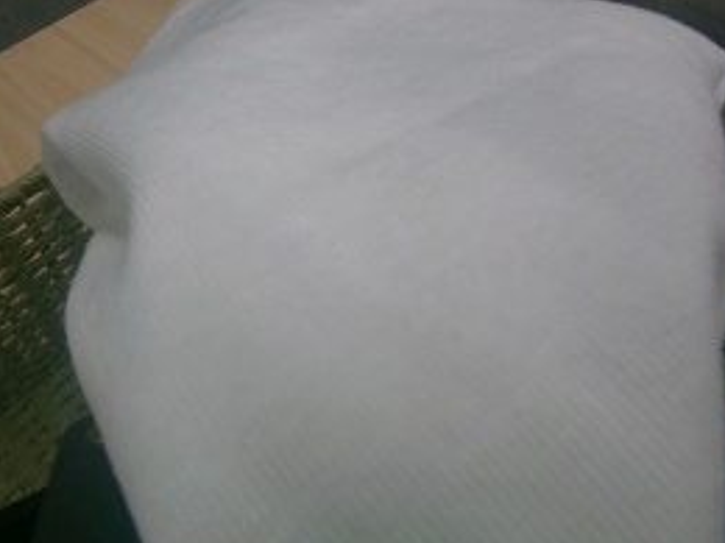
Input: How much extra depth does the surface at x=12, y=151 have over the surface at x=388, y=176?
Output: I'd say 313mm.
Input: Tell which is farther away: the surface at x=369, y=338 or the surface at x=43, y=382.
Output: The surface at x=43, y=382, I'd say.
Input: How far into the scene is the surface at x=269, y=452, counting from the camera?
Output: Close to 60mm.
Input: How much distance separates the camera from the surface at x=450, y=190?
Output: Depth: 66mm.
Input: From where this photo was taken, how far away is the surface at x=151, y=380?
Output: 64mm.
